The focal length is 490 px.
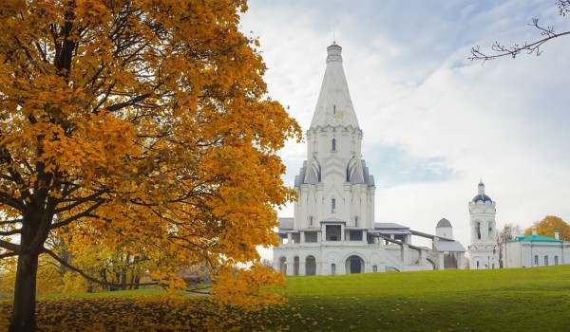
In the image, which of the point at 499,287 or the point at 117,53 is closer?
the point at 117,53

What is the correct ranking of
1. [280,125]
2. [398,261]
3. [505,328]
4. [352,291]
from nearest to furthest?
[280,125]
[505,328]
[352,291]
[398,261]

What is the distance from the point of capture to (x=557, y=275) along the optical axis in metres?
29.7

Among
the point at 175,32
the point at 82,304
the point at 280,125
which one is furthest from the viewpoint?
the point at 82,304

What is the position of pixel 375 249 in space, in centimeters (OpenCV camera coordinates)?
(1137, 1042, 6159)

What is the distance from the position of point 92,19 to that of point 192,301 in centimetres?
1186

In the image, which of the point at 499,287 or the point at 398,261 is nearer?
the point at 499,287

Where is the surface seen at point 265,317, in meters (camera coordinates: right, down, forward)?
(-0.57, 4.46, 14.47)

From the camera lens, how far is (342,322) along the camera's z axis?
14.0m

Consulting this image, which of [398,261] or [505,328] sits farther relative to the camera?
[398,261]

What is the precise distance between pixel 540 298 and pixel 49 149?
1615cm

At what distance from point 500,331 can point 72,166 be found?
36.7 feet

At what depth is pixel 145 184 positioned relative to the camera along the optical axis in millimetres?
8500

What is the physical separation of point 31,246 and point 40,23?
4734mm

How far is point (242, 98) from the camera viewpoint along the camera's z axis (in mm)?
10469

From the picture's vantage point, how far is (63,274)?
35000mm

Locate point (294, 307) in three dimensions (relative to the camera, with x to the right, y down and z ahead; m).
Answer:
(0.32, 4.62, 16.00)

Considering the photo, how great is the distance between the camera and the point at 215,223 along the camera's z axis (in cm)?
973

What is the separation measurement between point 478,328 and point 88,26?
11925 millimetres

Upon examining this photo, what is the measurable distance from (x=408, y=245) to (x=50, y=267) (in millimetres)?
45723

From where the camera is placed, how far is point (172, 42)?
9.71 metres

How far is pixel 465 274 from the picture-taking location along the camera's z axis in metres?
33.7

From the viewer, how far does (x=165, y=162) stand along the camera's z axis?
903cm
